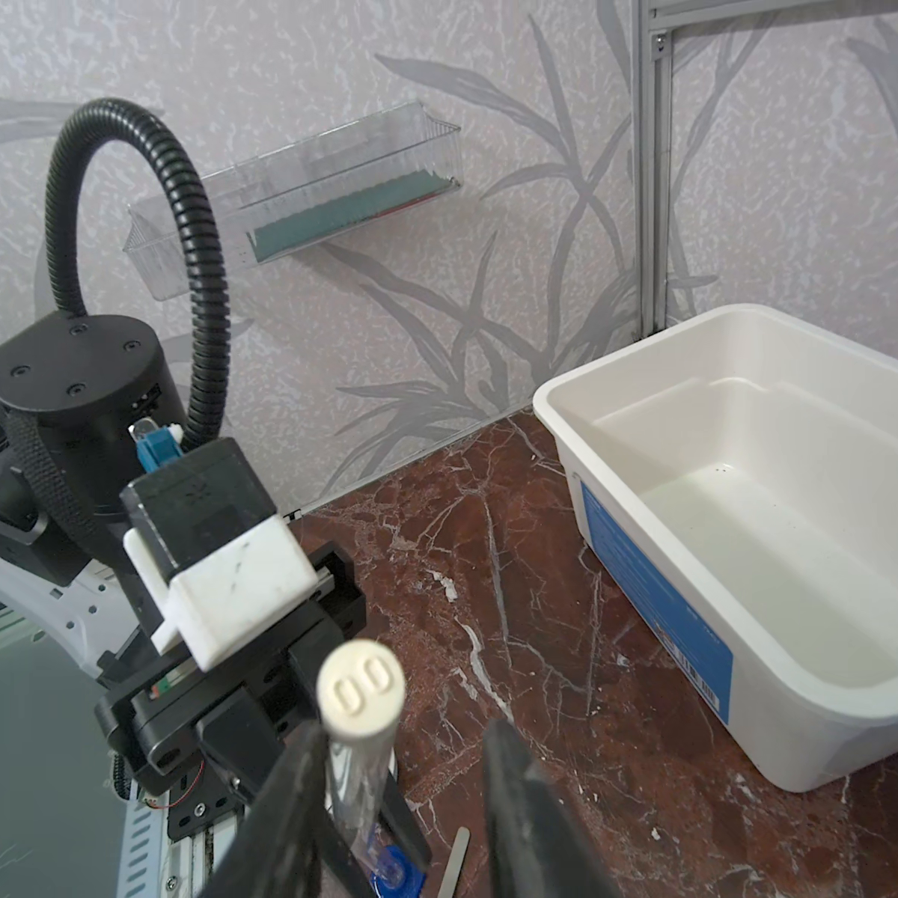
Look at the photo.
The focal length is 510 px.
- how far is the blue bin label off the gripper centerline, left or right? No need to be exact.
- Maybe 216 millimeters right.
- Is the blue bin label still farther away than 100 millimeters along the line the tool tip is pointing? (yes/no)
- Yes.
